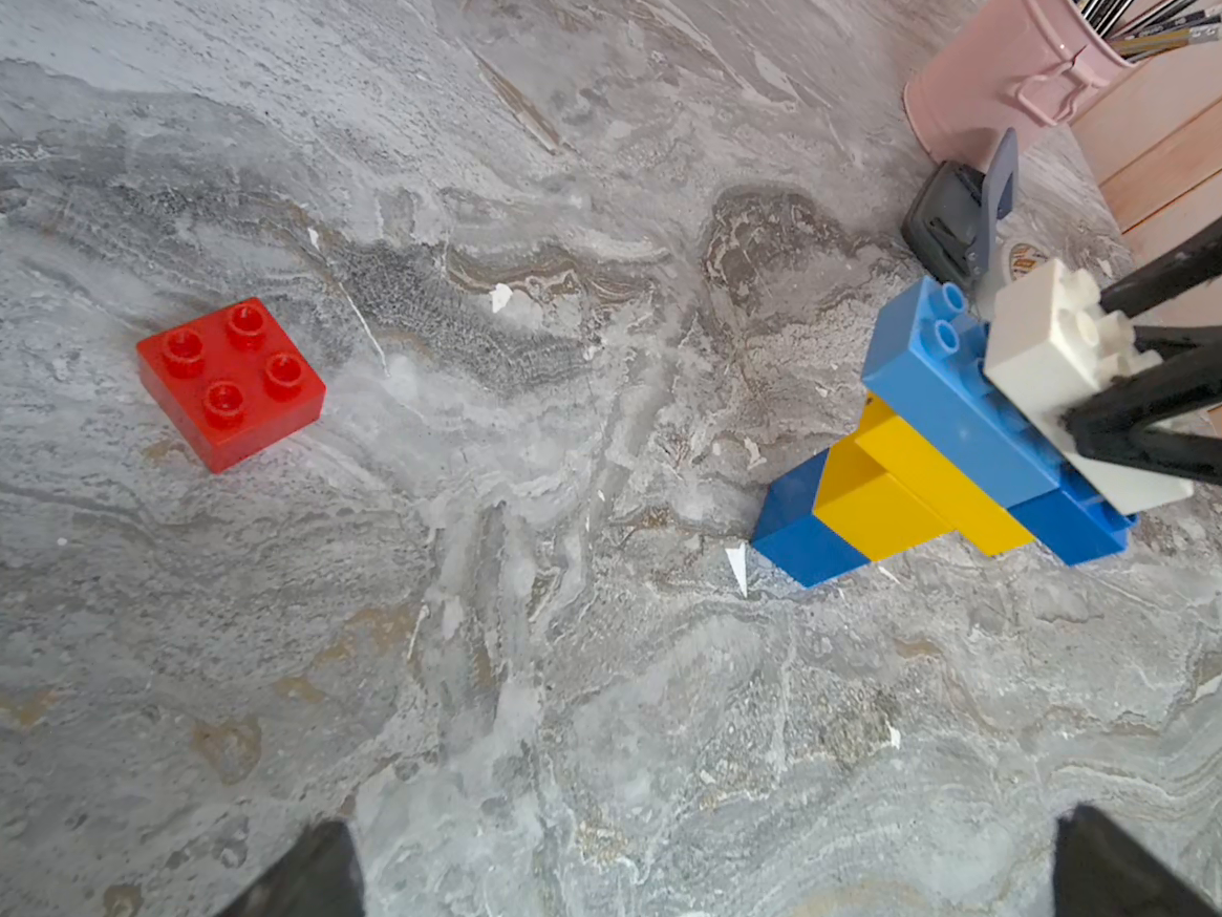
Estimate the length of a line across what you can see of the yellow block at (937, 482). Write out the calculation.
True size ~ 6.0 cm
Opposite edges: (862, 417), (1012, 548)
Size in the image = sqrt((1012 - 862)**2 + (548 - 417)**2) = 199 px
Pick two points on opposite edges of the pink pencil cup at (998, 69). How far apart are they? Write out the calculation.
True size ~ 8.1 cm
Opposite edges: (963, 26), (1047, 129)
Size in the image = sqrt((1047 - 963)**2 + (129 - 26)**2) = 133 px
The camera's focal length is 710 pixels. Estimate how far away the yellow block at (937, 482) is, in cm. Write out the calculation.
Depth = focal length * true size / size in the image = 710 * 6.0 / 199 = 21.4 cm
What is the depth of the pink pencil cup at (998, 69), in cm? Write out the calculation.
Depth = focal length * true size / size in the image = 710 * 8.1 / 133 = 43.2 cm
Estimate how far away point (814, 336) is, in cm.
34.9
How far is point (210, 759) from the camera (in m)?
0.169
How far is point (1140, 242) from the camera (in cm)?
67.6
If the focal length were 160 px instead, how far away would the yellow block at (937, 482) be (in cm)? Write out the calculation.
Depth = focal length * true size / size in the image = 160 * 6.0 / 199 = 4.8 cm
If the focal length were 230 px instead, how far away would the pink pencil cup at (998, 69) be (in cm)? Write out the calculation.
Depth = focal length * true size / size in the image = 230 * 8.1 / 133 = 14.0 cm
